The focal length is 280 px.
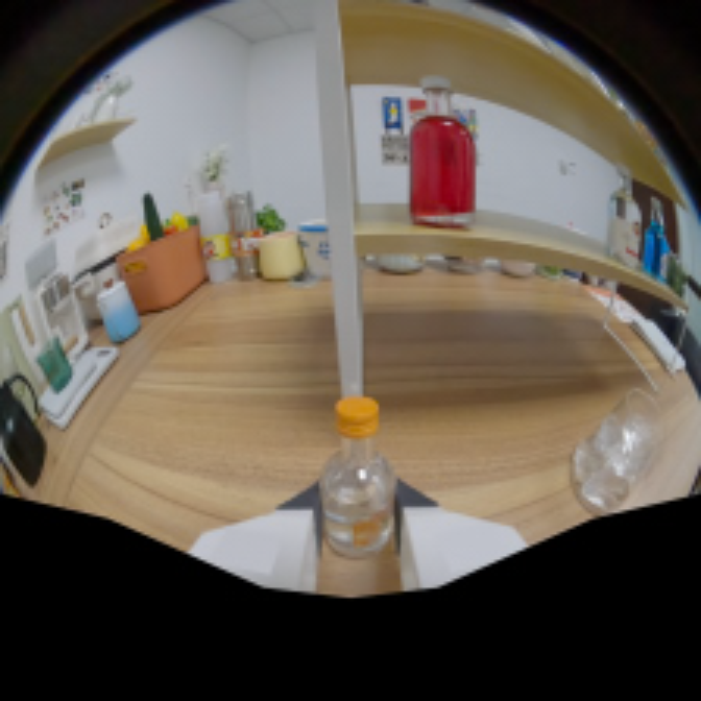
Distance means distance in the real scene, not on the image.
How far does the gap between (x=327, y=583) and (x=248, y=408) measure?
176 millimetres

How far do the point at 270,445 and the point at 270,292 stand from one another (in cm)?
34.6

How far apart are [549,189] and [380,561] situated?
2500 millimetres

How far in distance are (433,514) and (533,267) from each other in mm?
648

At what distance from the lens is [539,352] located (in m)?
0.295

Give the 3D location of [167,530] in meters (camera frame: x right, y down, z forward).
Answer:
(-0.140, 0.136, 0.136)

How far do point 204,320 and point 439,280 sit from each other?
0.440 meters

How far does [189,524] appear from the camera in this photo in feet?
0.476

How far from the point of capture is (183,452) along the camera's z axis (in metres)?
0.202

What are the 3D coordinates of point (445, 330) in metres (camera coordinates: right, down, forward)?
(0.126, -0.029, 0.347)

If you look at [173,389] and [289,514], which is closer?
[289,514]

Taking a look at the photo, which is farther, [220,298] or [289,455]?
[220,298]

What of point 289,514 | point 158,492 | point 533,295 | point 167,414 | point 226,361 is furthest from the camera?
point 533,295

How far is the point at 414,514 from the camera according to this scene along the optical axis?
8.8cm

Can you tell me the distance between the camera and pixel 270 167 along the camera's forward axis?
1.534 m

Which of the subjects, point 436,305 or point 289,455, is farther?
point 436,305

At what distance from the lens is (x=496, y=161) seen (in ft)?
4.566

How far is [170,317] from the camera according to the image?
44.5 centimetres

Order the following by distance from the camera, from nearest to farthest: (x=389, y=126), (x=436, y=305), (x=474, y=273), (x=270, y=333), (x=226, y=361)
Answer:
(x=226, y=361), (x=270, y=333), (x=436, y=305), (x=474, y=273), (x=389, y=126)

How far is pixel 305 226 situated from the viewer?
47.9 cm

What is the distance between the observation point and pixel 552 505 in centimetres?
13.7

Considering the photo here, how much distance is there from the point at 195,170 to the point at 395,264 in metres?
1.172

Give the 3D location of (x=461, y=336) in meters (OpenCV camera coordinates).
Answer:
(0.143, -0.021, 0.333)
